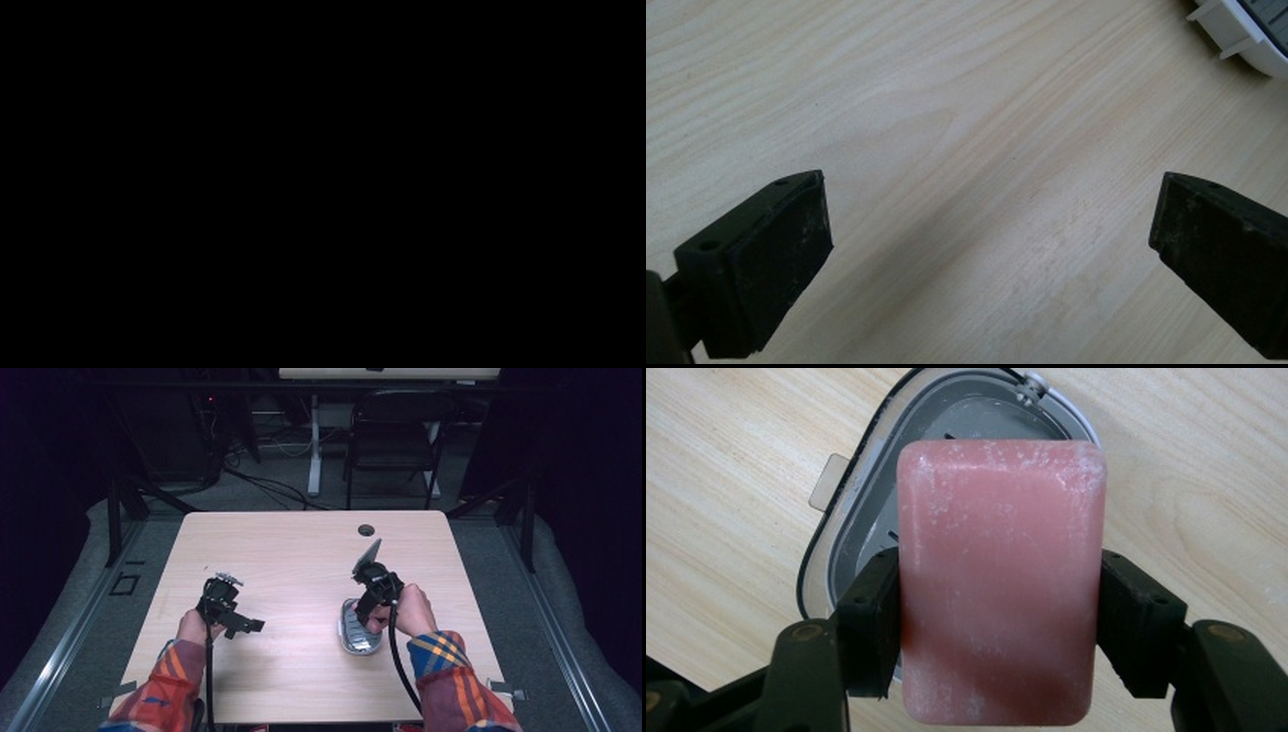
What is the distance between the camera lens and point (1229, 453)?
15.6cm

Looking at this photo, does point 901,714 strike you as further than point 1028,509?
Yes

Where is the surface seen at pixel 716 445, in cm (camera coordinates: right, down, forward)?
(-13.8, -5.8, 18.0)

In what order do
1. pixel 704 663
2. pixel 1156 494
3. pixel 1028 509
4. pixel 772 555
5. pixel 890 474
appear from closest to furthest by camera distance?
pixel 1028 509
pixel 890 474
pixel 1156 494
pixel 772 555
pixel 704 663

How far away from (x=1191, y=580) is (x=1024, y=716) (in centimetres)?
13.6

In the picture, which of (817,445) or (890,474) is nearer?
(890,474)

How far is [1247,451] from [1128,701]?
0.477 feet

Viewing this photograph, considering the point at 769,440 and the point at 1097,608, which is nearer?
the point at 1097,608

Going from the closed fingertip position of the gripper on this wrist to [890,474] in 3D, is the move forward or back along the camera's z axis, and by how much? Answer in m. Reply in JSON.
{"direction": "forward", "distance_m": 0.028}

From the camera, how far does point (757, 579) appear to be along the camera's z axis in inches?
7.70

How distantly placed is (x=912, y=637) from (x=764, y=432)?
6.18 inches

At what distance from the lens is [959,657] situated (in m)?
0.084

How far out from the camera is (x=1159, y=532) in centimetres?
16.7

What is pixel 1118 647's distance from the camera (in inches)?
3.10

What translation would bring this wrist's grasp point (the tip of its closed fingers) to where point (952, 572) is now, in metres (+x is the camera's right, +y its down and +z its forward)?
(-0.012, -0.001, -0.032)

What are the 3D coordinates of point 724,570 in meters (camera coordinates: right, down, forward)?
(-0.146, 0.013, 0.196)

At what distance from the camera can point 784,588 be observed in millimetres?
195

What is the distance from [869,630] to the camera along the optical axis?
0.228 feet

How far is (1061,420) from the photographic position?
11.3cm

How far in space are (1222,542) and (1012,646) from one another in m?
0.146

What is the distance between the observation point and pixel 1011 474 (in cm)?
7.4

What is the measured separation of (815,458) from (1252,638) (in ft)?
0.622

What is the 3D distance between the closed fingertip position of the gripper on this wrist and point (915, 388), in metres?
0.068

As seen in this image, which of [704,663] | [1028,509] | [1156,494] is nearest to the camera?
[1028,509]

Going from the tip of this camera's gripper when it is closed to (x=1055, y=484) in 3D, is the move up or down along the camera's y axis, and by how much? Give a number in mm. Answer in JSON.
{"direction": "up", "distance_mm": 21}

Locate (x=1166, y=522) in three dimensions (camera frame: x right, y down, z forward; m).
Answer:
(0.101, -0.013, 0.166)

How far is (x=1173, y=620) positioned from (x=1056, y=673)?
0.030m
